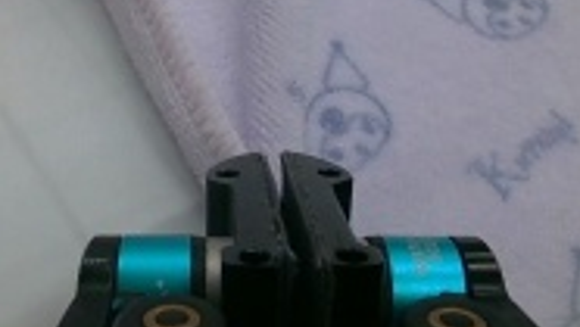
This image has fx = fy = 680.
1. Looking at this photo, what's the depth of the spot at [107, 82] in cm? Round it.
13
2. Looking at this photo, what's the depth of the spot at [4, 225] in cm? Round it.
11
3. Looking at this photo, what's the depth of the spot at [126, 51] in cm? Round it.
13
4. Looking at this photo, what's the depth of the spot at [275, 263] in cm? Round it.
8
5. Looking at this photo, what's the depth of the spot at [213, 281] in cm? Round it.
8
